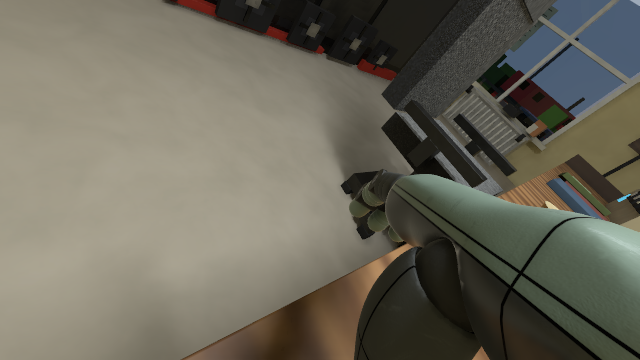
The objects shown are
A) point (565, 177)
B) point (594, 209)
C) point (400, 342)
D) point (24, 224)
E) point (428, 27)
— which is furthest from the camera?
point (428, 27)

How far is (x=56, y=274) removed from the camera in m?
0.729

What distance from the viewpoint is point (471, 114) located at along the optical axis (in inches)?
165.50

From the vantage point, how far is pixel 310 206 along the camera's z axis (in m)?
1.433

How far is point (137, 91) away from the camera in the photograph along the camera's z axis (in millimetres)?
1278

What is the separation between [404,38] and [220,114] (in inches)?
122.95

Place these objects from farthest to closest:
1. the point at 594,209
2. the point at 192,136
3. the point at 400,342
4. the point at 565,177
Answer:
the point at 565,177
the point at 594,209
the point at 192,136
the point at 400,342

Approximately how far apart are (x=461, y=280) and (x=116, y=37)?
1.905 metres

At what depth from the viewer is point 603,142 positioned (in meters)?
3.582

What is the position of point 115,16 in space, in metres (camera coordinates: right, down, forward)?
(-1.141, -0.912, 1.531)

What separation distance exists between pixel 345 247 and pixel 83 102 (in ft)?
4.213

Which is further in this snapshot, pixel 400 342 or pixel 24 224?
pixel 24 224

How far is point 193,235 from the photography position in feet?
3.271

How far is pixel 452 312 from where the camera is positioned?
79 millimetres

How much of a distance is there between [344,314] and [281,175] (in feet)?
4.124

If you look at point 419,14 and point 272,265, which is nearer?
point 272,265

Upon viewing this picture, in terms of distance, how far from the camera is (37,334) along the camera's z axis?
645mm

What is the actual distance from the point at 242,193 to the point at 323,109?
1.246 meters

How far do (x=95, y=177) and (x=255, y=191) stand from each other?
23.08 inches

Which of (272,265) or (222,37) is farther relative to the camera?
(222,37)

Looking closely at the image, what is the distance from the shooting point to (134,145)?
109.4cm

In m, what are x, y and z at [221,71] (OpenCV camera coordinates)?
(-0.635, -0.700, 1.769)

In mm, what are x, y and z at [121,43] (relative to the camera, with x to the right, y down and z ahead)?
(-1028, -707, 1421)
